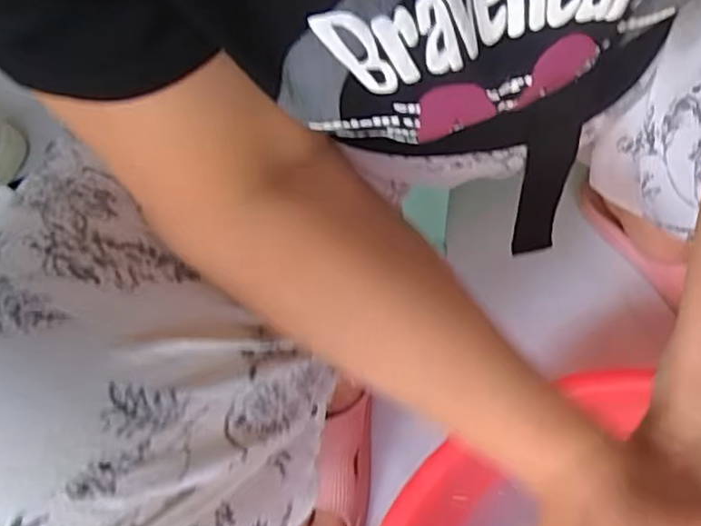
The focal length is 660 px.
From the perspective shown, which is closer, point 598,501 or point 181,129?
point 181,129

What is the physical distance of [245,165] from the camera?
0.872ft

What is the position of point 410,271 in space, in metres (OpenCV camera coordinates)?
(0.028, 0.003, 0.296)

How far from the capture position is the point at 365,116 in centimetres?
26.2

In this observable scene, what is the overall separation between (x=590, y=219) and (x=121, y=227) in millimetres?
509

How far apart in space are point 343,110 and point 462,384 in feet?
0.434

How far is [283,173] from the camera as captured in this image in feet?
0.903

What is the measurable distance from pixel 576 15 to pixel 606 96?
15.2 cm

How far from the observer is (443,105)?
250 mm

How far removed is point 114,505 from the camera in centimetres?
25.1

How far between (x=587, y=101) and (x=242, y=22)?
22.4 cm

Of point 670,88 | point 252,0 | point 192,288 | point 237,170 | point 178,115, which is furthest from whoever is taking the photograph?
point 670,88

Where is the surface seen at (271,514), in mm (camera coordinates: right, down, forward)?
(-49, 165, 452)

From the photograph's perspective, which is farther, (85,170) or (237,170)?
(85,170)

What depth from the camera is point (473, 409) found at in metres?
0.297

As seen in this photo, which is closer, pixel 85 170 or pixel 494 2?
pixel 494 2

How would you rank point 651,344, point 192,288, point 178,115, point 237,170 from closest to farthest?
point 178,115, point 237,170, point 192,288, point 651,344

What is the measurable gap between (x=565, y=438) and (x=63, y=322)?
211 millimetres

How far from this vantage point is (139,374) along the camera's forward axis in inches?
10.16

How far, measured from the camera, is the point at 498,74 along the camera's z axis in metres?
0.241

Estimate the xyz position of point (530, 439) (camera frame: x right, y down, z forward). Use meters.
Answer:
(0.083, 0.081, 0.296)

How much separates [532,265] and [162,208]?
1.593ft

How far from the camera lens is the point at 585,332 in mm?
654
